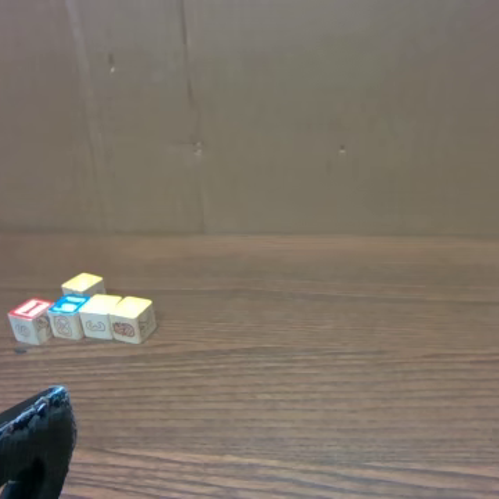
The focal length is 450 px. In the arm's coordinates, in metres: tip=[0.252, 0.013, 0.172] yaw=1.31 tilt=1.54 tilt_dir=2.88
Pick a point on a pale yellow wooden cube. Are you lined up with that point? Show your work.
Pale yellow wooden cube: at (133, 320)
Spot straight below the gripper: below the image
Offset right in the image ≈ -0.145 m
Offset up in the image ≈ 0.267 m
Image right, in the arm's axes = (cos(yaw), sin(yaw)) = (cos(1.31), sin(1.31)) = (0.258, 0.966)
Image up, in the arm's axes = (-sin(yaw), cos(yaw)) = (-0.966, 0.258)
Move = offset right * image right + offset up * image up = -0.145 * (0.258, 0.966) + 0.267 * (-0.966, 0.258) = (-0.295, -0.071) m
Goal = tip + move = (0.252, 0.013) + (-0.295, -0.071) = (-0.043, -0.058) m
Length of the move = sqrt((-0.295)^2 + (-0.071)^2) = 0.303 m
Lined up (within 0.02 m)? 0.303 >= 0.02, so no
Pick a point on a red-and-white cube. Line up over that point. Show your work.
Red-and-white cube: at (29, 320)
Spot straight below the gripper: below the image
Offset right in the image ≈ -0.242 m
Offset up in the image ≈ 0.269 m
Image right, in the arm's axes = (cos(yaw), sin(yaw)) = (cos(1.31), sin(1.31)) = (0.258, 0.966)
Image up, in the arm's axes = (-sin(yaw), cos(yaw)) = (-0.966, 0.258)
Move = offset right * image right + offset up * image up = -0.242 * (0.258, 0.966) + 0.269 * (-0.966, 0.258) = (-0.322, -0.164) m
Goal = tip + move = (0.252, 0.013) + (-0.322, -0.164) = (-0.070, -0.151) m
Length of the move = sqrt((-0.322)^2 + (-0.164)^2) = 0.361 m
Lined up to begin with (within 0.02 m)? 0.361 >= 0.02, so no
